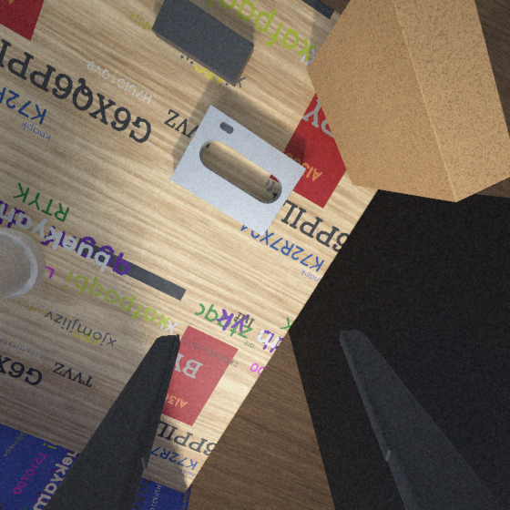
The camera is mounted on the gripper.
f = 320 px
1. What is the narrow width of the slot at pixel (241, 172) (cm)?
Approximately 3.5 cm
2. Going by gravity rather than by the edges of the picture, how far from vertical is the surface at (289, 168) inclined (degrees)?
Approximately 90 degrees
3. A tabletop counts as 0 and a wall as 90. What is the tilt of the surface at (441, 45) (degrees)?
Approximately 0 degrees
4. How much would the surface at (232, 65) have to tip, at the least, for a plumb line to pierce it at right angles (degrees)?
Approximately 0 degrees
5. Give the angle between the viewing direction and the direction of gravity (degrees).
Approximately 15 degrees
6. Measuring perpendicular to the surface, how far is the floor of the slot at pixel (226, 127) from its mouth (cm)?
Approximately 1.5 cm
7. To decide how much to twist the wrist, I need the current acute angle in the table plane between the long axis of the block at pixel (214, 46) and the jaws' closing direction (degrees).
Approximately 32 degrees
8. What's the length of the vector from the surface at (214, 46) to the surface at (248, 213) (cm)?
Approximately 18.4 cm
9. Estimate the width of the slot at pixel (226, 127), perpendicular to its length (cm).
Approximately 0.9 cm
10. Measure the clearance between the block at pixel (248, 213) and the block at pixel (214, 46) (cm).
Approximately 3.4 cm
